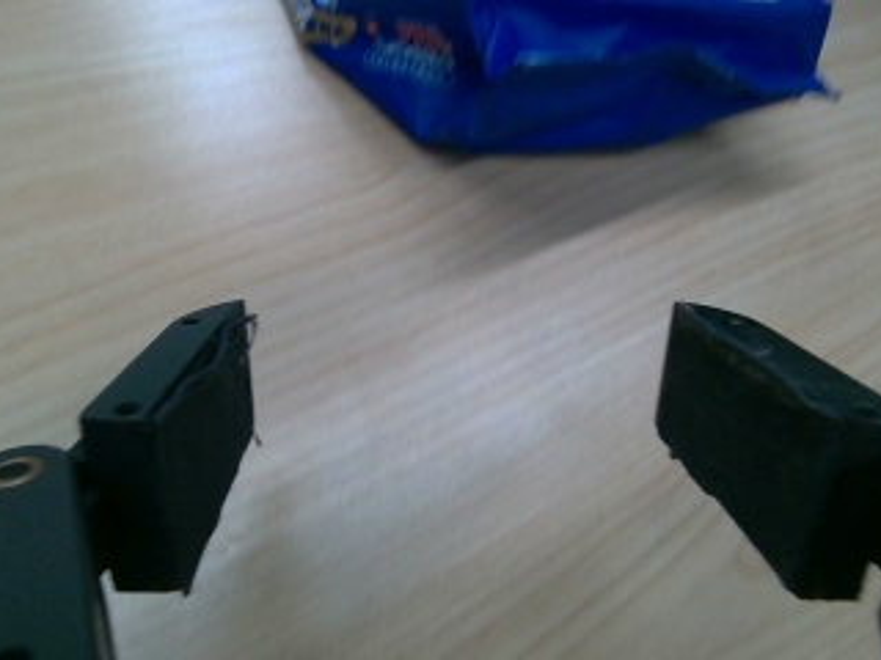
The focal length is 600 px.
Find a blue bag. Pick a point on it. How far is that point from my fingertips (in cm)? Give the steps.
Where the fingertips would meet: pixel (448, 340), depth ≈ 11.2 cm
Blue bag: pixel (585, 61), depth ≈ 14.4 cm
Forward = object depth - fingertip depth = 14.4 - 11.2 = 3.2 cm
Right of the fingertips ≈ 3.6 cm
Down from the fingertips ≈ -6.7 cm
Total distance = √(forward² + right² + down²) = √(3.2² + 3.6² + (-6.7)²) = 8.3 cm
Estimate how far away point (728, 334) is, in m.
0.082
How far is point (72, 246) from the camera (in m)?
0.154
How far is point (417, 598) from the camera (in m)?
0.115
